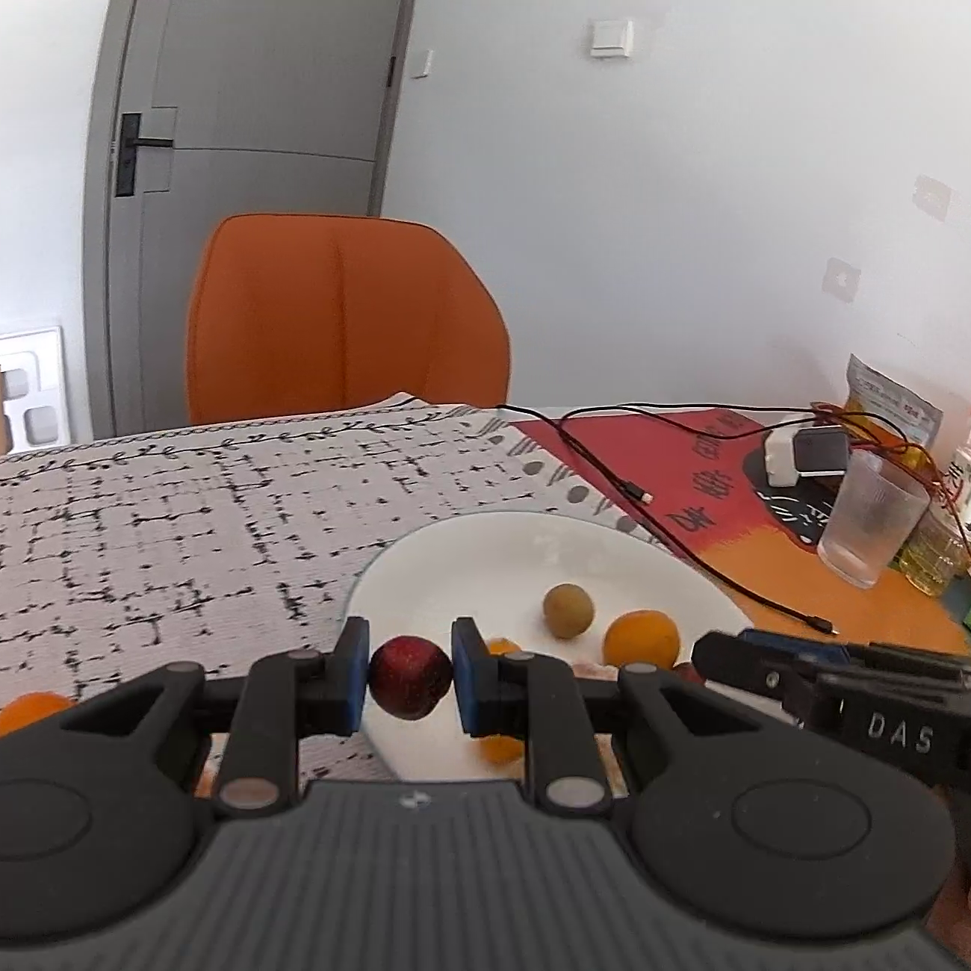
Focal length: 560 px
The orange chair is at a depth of 73.1cm.
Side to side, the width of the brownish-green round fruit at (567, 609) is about 2.6cm.
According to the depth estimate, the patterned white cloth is 28.5cm from the camera.
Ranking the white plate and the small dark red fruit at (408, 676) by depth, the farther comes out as the white plate.
